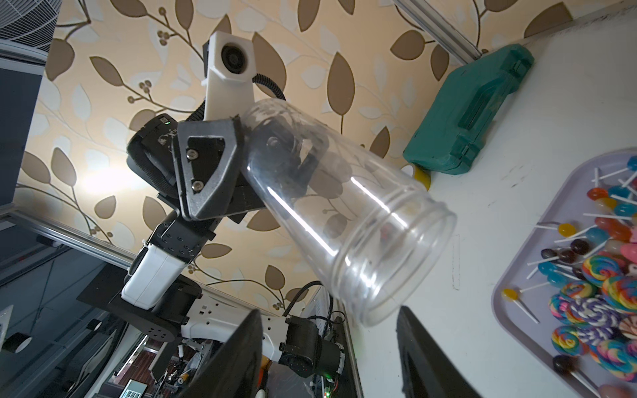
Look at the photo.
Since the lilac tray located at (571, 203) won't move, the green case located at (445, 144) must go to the right in the image to meet it.
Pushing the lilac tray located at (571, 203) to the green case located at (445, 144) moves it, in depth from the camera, farther
